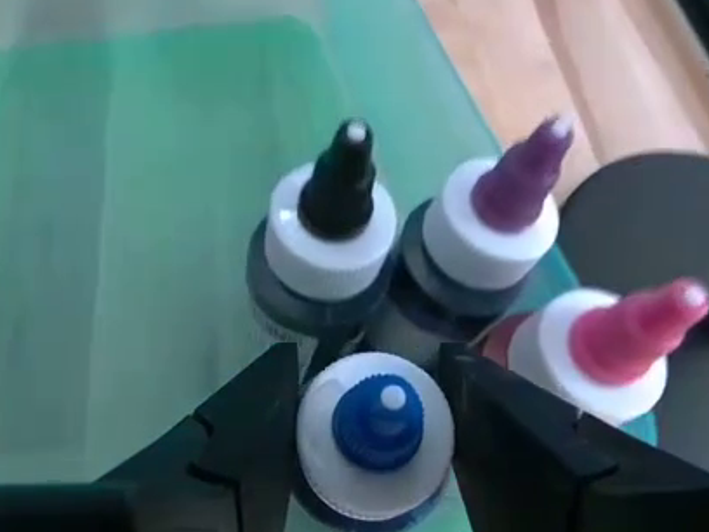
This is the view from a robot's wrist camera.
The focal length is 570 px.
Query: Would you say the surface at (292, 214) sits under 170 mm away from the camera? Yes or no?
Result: yes
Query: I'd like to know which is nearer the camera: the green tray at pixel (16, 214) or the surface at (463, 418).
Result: the surface at (463, 418)
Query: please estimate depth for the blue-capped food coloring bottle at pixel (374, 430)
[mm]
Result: 81 mm
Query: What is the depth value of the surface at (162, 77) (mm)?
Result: 250 mm
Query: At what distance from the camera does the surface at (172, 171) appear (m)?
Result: 0.228 m
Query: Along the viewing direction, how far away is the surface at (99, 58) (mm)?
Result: 249 mm
